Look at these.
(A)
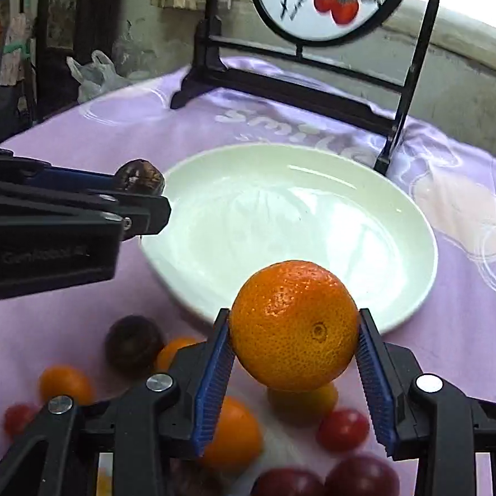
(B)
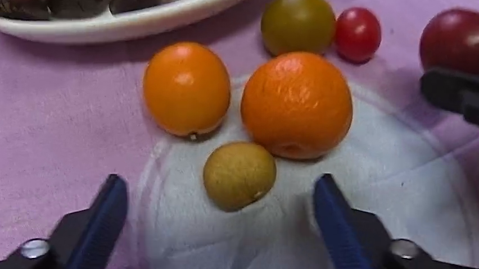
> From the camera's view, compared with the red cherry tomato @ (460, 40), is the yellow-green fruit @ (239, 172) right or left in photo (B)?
Left
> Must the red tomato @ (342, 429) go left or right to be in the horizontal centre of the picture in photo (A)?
Left
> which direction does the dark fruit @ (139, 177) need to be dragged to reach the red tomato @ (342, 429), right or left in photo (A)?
Right
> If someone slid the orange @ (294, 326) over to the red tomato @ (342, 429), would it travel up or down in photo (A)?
Down
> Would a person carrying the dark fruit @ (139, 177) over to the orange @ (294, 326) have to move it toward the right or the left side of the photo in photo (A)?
Right
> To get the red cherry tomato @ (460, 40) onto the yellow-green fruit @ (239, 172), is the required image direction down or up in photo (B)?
Down
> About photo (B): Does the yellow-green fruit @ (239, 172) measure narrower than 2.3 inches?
Yes
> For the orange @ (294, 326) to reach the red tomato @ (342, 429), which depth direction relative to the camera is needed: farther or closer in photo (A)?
Farther
